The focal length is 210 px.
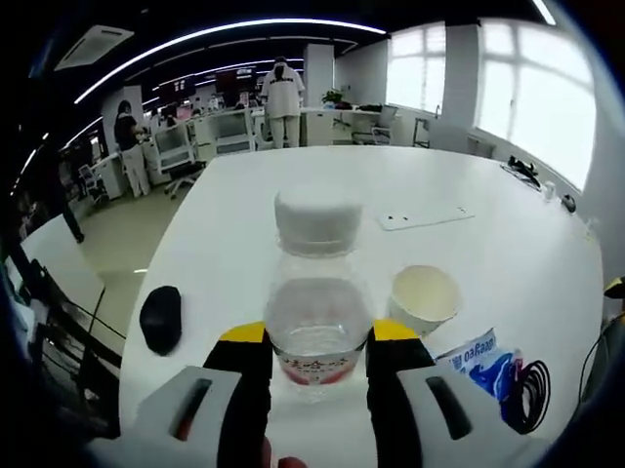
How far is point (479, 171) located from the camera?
0.750 metres

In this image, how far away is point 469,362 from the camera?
14.6 centimetres

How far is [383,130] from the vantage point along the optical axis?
8.663 ft

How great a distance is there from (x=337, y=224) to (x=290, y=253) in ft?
0.064

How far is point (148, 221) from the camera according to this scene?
5.688ft

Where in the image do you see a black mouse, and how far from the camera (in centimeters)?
[162, 317], 18.6 centimeters

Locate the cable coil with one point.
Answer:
(532,395)

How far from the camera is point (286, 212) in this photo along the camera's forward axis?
0.214 feet

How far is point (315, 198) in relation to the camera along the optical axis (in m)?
0.067

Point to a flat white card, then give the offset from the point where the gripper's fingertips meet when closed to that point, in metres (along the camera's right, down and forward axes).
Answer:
[425, 216], offset (0.236, -0.086, 0.284)

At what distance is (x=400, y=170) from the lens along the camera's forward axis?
2.069 feet

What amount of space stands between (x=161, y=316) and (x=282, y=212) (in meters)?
0.247

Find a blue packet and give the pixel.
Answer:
(483, 361)

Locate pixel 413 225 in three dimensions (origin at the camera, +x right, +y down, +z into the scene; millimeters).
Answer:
(189, -14, 380)

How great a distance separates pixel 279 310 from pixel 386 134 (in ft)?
10.425

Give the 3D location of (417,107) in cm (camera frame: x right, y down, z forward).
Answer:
(163.1, -207.0, 265.5)

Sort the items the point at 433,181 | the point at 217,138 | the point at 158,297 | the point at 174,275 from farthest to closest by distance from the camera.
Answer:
the point at 217,138
the point at 433,181
the point at 174,275
the point at 158,297

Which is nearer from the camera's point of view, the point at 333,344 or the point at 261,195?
the point at 333,344

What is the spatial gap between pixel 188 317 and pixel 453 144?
2.117 metres

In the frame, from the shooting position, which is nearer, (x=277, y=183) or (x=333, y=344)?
(x=333, y=344)

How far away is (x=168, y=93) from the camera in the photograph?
1.818 meters

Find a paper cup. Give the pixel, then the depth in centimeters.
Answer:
(423,297), 16.6 centimeters

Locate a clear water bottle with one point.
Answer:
(314, 313)
